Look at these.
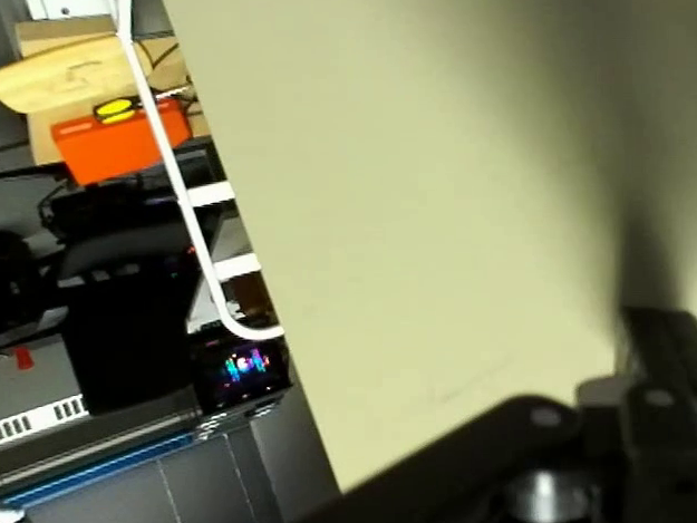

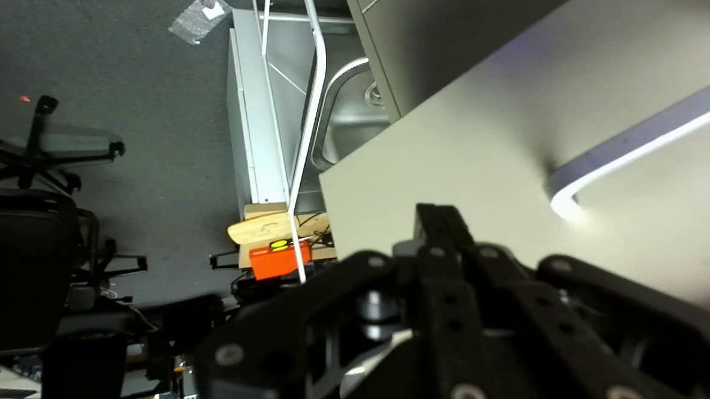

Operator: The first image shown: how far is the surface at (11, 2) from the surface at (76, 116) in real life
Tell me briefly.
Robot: roughly 17.8 centimeters
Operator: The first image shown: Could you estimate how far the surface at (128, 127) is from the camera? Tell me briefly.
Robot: 124.4 centimeters from the camera.
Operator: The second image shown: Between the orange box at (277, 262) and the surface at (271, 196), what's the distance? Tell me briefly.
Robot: Close to 25.8 centimeters.
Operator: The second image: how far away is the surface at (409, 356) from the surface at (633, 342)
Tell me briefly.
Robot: It comes to 6.0 centimeters.
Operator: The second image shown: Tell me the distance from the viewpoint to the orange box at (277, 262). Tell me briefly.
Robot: I'd estimate 131.4 centimeters.
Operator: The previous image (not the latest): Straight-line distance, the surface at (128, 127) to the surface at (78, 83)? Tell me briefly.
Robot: About 10.8 centimeters apart.
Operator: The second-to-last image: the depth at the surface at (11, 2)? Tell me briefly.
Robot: Looks like 110.0 centimeters.
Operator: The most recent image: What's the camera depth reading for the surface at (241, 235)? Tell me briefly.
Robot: The surface at (241, 235) sits about 118.6 centimeters away.
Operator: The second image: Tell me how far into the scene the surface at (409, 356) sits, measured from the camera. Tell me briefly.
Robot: It's about 9.2 centimeters away.
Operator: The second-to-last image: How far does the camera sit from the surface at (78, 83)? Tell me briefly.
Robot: That's 115.1 centimeters.
